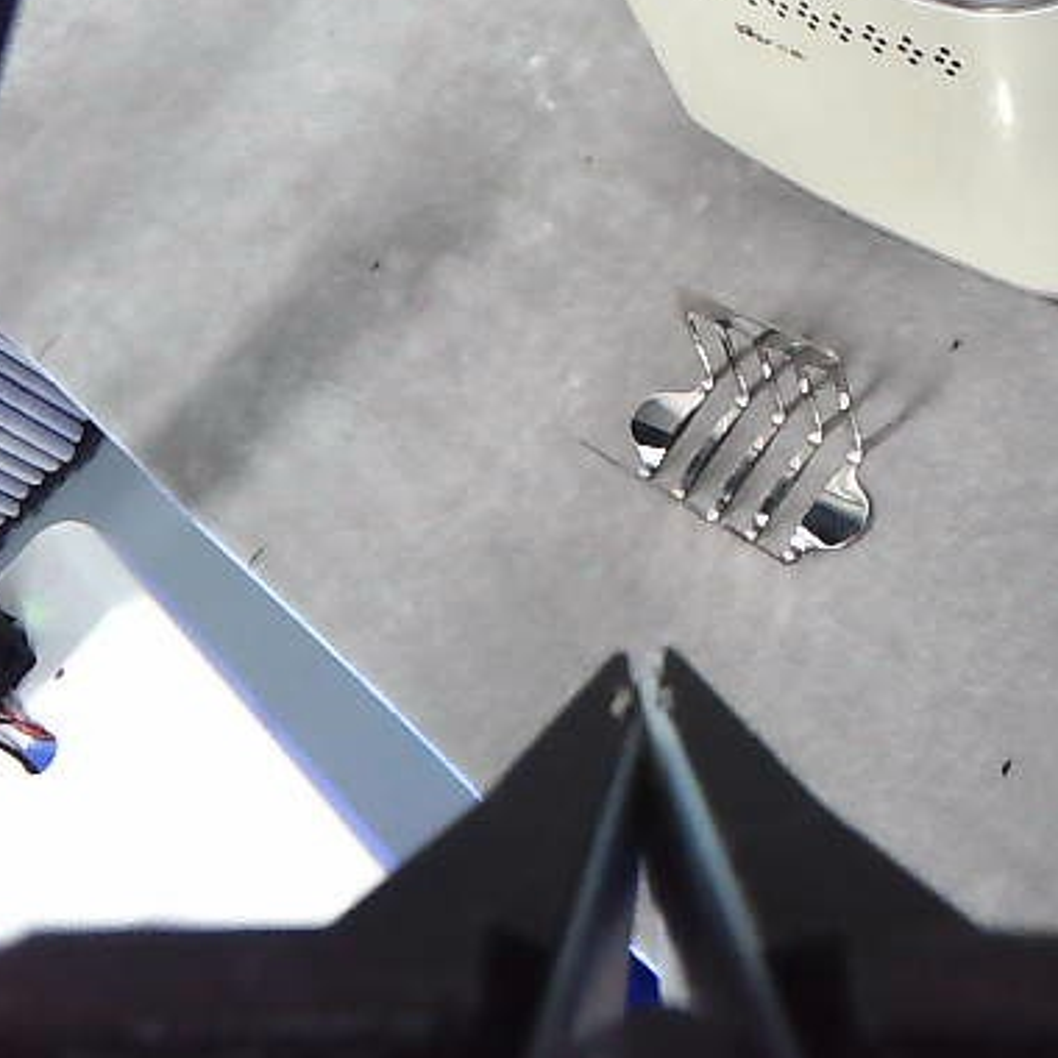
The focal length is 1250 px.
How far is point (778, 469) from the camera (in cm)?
49.3
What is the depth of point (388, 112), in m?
0.666
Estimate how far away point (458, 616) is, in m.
0.518
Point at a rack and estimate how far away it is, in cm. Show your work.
Location: (755, 438)
Edges: (722, 528), (812, 340)
Apparent size = √((812 - 722)² + (528 - 340)²) = 208 px
True size ≈ 8.7 cm
Depth = focal length · true size / apparent size = 1250 · 8.7 / 208 = 52.3 cm
